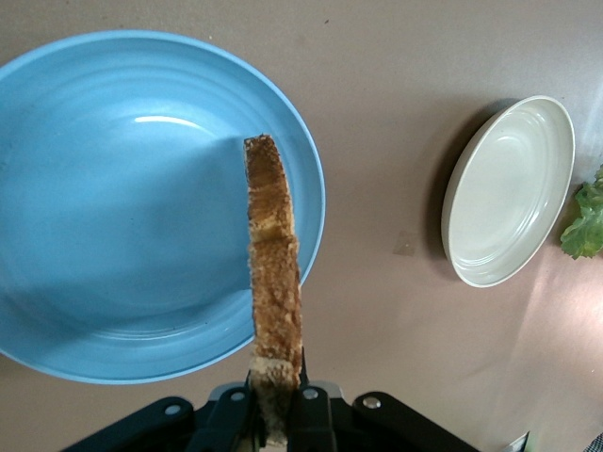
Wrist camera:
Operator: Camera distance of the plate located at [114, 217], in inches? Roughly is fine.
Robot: About 8 inches.
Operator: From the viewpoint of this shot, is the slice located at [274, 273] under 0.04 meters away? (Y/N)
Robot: N.
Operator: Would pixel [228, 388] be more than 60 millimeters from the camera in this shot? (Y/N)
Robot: Y.
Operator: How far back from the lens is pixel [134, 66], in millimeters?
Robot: About 182 millimeters.
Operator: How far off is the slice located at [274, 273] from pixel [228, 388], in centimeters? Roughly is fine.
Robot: About 4 centimeters.
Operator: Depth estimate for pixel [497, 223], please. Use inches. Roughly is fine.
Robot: About 16 inches.
